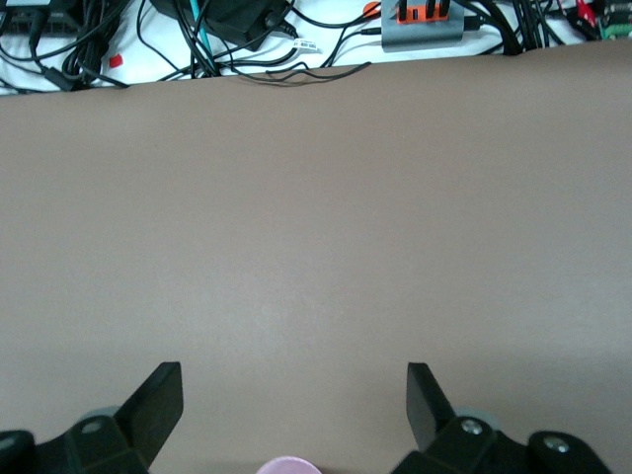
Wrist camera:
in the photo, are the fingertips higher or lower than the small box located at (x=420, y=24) Lower.
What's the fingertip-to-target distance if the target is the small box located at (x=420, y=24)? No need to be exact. Approximately 43cm.
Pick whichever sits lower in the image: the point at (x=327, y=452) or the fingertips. The point at (x=327, y=452).
